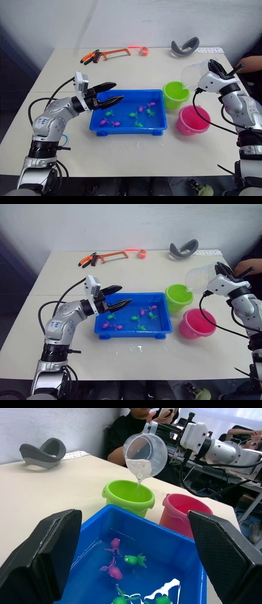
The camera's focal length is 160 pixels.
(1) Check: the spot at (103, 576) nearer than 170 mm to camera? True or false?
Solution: false
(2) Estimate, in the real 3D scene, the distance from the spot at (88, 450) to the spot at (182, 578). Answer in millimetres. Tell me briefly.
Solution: Roughly 783 mm.
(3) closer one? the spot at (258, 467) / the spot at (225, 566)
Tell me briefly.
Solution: The spot at (225, 566) is in front.
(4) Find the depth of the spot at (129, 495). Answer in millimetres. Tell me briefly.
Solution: It's roughly 429 mm from the lens.
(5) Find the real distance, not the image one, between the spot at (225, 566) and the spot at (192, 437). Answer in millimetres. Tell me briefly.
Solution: Estimated: 317 mm.
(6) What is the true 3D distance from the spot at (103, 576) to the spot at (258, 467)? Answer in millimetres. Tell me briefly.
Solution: About 375 mm, straight-line.
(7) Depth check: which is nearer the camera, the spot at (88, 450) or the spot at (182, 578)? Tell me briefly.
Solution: The spot at (182, 578) is nearer the lens.
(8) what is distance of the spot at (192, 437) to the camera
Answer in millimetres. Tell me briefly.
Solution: I'd say 322 mm.
